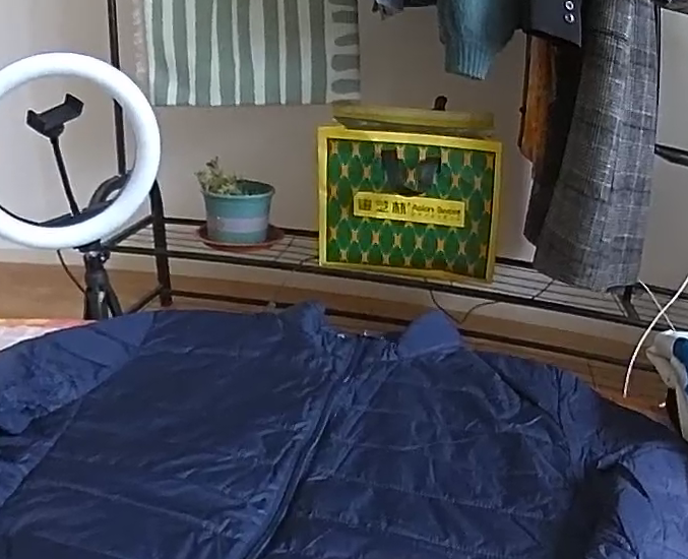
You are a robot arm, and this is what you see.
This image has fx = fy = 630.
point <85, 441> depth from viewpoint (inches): 18.4
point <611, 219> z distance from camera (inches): 35.9
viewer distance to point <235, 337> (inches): 26.1
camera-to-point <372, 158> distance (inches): 43.1
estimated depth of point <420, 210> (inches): 43.7
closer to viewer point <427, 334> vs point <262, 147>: point <427, 334>
